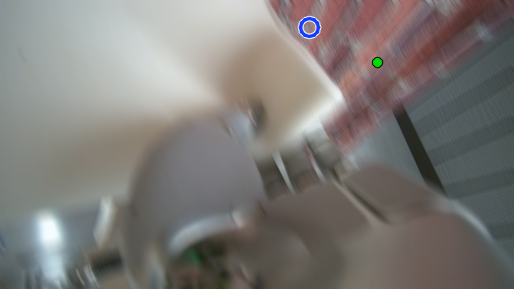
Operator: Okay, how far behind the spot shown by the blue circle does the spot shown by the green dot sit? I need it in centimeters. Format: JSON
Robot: {"answer_cm": 7}
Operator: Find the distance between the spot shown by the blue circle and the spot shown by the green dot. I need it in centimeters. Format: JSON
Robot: {"answer_cm": 20}
